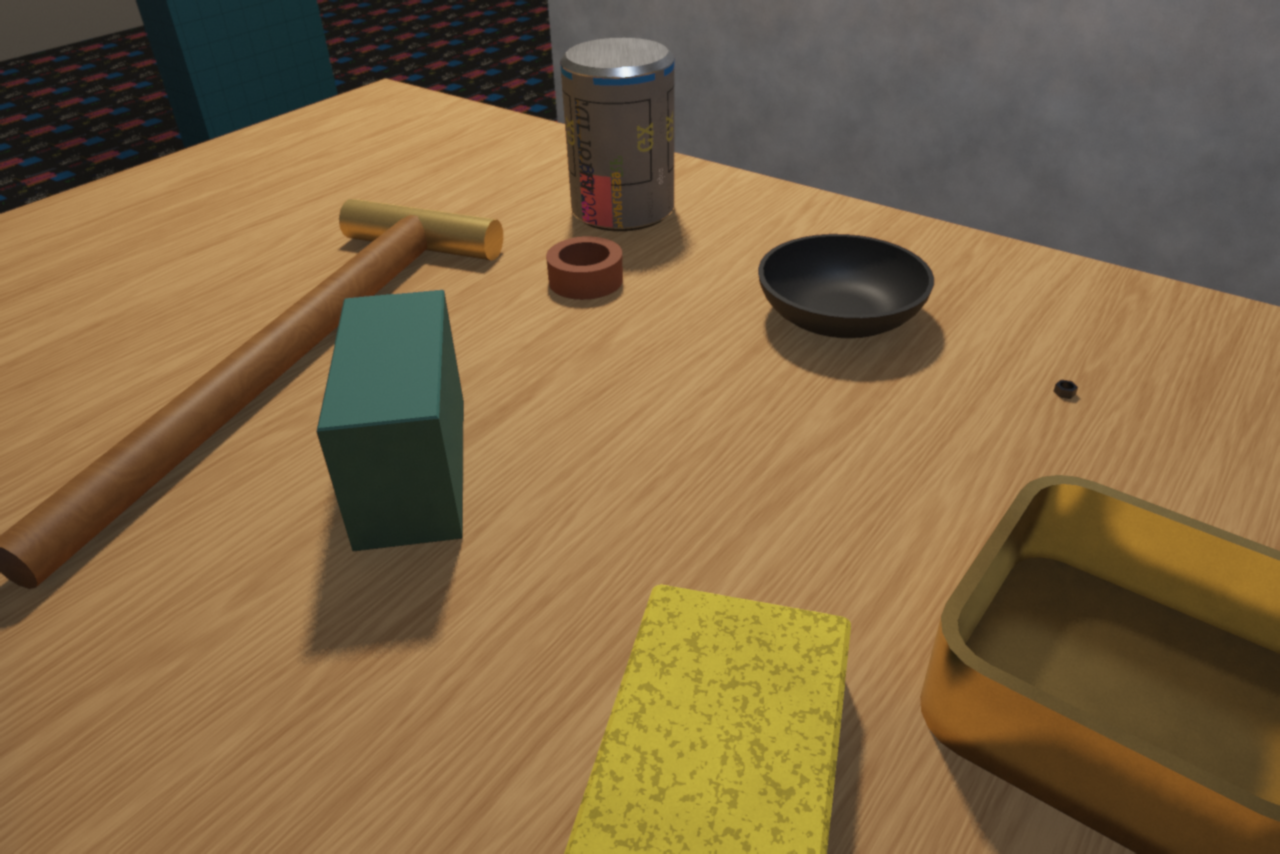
* **d_depth(the hammer seen at (234, 383), the spot at (1184, 842)) (cm):** 20
* **the nut seen at (1065, 389) depth from viewpoint (cm):** 48
* **3D distance between the block seen at (395, 421) and the hammer seen at (234, 383) (cm):** 15
* **deeper object, the block seen at (395, 421) vs the spot at (1004, 206):** spot at (1004, 206)
* **farther object (the spot at (686, 118) | the spot at (585, 837)):** spot at (686, 118)
* **the spot at (1140, 777) distance from lens (cm):** 27
* **the spot at (1158, 739) z-depth (cm):** 32
